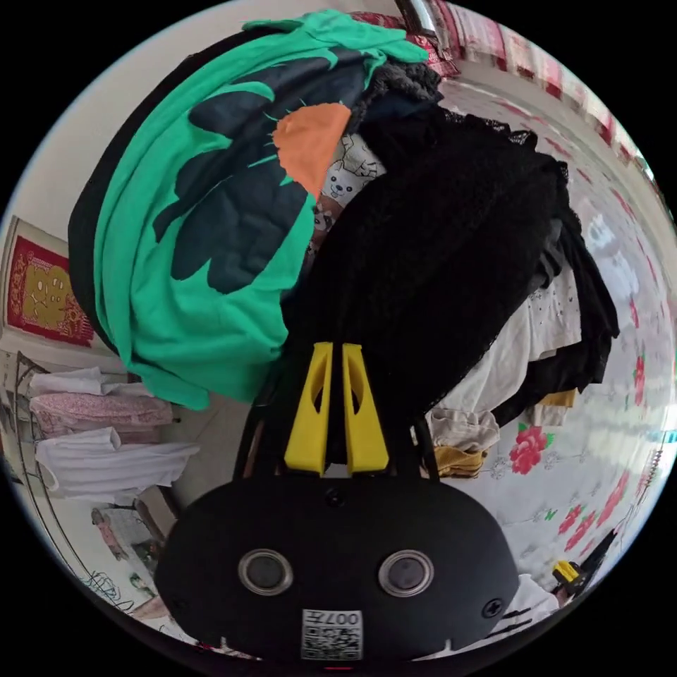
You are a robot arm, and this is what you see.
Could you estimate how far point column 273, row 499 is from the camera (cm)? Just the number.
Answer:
4.4
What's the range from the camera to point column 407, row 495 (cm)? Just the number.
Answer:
4.6
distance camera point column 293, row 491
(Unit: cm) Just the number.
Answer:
4.7
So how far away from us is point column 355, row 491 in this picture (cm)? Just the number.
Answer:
4.7
